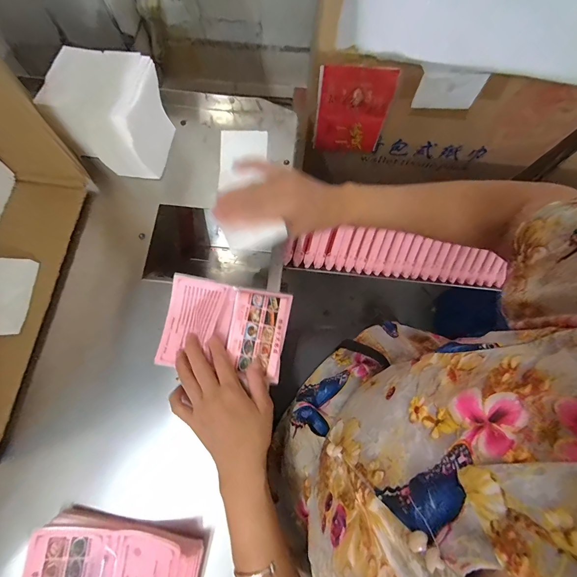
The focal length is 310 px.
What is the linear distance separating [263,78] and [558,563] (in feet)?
3.51

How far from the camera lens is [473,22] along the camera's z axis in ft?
1.93

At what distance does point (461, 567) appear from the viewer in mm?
158

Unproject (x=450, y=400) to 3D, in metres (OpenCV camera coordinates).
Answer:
(0.116, 0.080, 0.221)

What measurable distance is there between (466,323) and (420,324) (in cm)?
14.7

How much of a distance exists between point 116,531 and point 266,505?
17.2 centimetres

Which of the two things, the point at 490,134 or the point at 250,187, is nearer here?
the point at 250,187

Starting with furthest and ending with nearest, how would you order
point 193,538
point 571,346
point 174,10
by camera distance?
point 174,10, point 193,538, point 571,346

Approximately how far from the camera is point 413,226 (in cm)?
38.1

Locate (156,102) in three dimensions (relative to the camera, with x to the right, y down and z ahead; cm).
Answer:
(-18.6, -26.2, 43.3)

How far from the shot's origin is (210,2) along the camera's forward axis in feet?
2.44

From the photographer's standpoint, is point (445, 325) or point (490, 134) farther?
point (445, 325)

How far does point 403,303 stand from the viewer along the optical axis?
1149 millimetres

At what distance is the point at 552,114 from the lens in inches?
20.75

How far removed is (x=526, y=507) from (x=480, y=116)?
0.63 meters

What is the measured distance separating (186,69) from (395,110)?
653 mm

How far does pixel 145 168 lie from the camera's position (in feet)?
1.46

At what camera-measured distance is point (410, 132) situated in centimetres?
60.9

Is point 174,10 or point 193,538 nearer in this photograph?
point 193,538

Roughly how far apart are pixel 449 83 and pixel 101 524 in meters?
0.77

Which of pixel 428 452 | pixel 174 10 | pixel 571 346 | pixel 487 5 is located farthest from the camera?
pixel 174 10

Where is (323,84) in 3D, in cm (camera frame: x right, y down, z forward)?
(5.7, -33.9, 51.0)

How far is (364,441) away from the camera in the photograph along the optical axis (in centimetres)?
26.7
